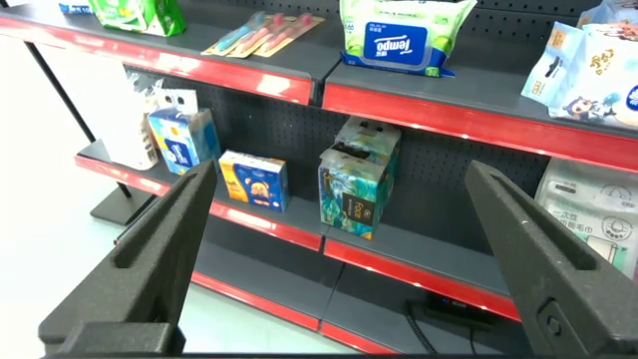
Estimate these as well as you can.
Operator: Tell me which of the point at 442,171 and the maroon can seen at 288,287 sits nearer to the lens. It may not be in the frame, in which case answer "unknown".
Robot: unknown
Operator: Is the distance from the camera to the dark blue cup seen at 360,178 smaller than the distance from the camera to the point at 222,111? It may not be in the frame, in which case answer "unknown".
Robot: unknown
Operator: please estimate depth for the wipes pack seen at 405,36
It may not be in the frame, in which case answer "unknown".
Robot: About 487 mm.
